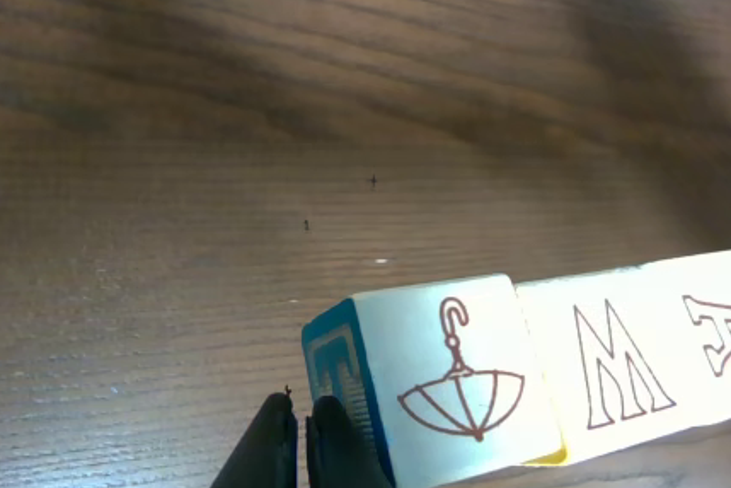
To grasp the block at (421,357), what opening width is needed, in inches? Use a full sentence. From the image, the width of the block at (421,357) is estimated at 1.3 inches.
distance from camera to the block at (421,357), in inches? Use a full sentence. The block at (421,357) sits 3.5 inches from the camera.
